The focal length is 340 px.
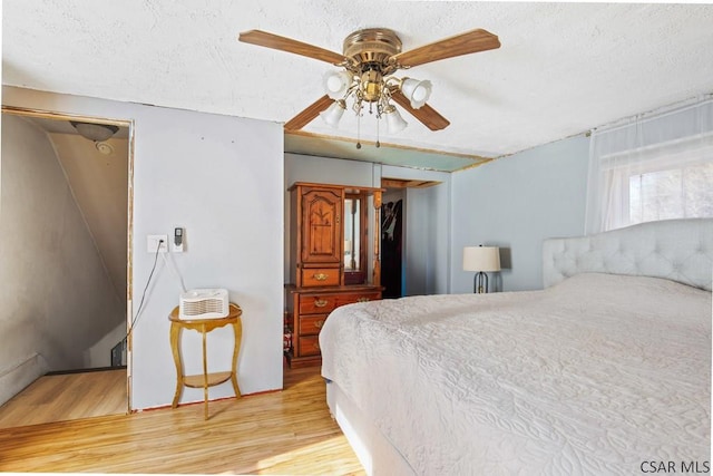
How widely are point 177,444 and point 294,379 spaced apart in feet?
3.46

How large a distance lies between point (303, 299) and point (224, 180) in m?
1.31

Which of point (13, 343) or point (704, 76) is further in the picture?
point (13, 343)

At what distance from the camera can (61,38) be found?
1507 millimetres

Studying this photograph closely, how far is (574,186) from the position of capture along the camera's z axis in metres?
2.78

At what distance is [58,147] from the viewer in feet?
9.64

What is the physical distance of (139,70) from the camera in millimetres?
1812

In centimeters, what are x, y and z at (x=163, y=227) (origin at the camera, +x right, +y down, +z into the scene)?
(-134, -7, 234)

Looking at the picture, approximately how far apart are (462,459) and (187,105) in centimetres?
250

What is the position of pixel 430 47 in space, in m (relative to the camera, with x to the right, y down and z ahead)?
(0.27, -0.69, 1.23)

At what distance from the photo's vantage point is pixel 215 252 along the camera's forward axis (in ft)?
8.11

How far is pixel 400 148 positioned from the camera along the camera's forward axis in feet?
10.7

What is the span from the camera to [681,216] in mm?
2092

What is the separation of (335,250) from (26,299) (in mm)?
2462

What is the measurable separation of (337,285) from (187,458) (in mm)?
1899

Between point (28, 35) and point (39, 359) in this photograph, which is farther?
point (39, 359)

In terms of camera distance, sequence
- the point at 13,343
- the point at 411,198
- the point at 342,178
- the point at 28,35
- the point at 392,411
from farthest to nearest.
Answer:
the point at 411,198 → the point at 342,178 → the point at 13,343 → the point at 28,35 → the point at 392,411

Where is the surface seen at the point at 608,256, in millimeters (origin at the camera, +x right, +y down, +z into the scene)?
(1789, 134, 2393)

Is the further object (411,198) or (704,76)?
(411,198)

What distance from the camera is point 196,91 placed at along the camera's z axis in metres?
2.08

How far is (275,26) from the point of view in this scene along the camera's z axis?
1401 mm

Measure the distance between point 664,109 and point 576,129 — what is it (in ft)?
1.75

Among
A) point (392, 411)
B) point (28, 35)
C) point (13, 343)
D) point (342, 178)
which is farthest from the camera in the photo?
point (342, 178)
